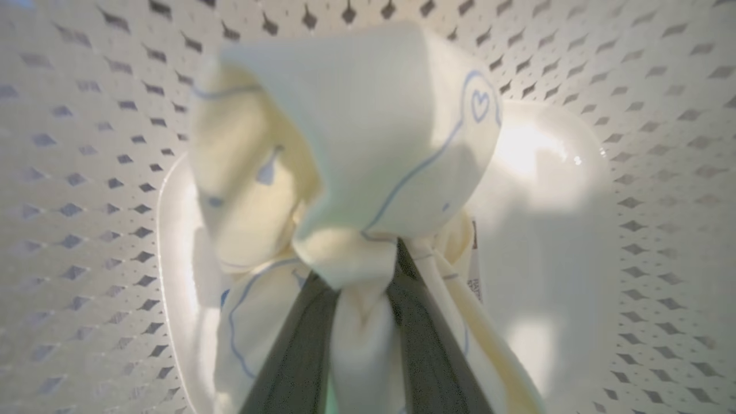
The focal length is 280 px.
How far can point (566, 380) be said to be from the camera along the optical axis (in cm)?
19.7

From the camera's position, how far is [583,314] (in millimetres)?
195

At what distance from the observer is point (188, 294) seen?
0.159m

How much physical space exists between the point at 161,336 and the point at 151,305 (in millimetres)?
20

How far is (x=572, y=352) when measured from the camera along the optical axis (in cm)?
19.7

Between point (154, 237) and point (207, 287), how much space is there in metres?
0.040

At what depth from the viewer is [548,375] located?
0.195 metres

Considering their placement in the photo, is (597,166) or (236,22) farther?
(597,166)

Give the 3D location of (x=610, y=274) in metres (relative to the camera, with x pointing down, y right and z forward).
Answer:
(0.051, 0.174, 0.193)

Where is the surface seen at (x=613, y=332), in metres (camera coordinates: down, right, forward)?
(0.095, 0.182, 0.197)

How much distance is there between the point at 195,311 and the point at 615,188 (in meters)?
0.279

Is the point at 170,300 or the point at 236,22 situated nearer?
the point at 236,22

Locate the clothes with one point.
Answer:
(368, 132)

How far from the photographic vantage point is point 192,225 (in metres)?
0.156

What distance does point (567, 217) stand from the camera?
7.33 inches

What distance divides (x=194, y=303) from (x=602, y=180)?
270 mm

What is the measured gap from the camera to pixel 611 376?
7.82 inches
